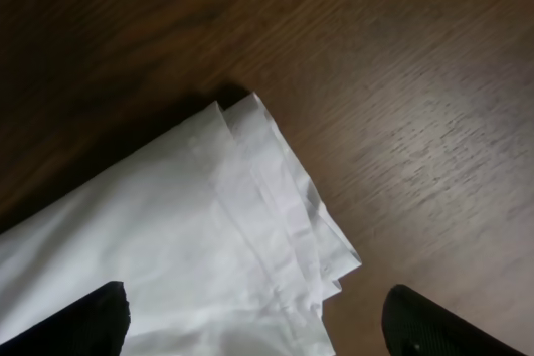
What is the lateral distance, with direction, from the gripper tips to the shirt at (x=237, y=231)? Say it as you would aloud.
Left: one centimetre.
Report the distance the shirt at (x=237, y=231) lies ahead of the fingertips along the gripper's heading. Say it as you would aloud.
Seven centimetres.
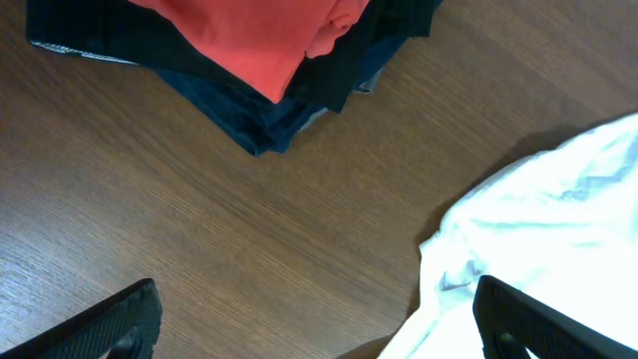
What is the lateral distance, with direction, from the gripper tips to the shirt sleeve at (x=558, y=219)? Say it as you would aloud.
Right: twenty-three centimetres.
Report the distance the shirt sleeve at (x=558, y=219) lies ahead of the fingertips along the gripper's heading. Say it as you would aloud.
Nineteen centimetres.
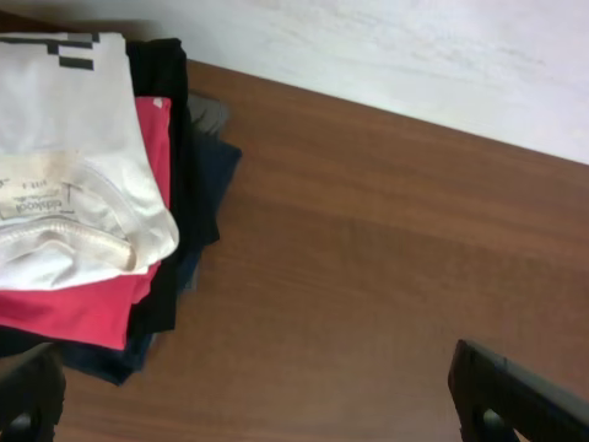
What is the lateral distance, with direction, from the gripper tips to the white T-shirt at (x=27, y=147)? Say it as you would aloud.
Left: eighteen centimetres.
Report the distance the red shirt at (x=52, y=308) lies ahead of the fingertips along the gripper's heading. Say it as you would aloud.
Nineteen centimetres.
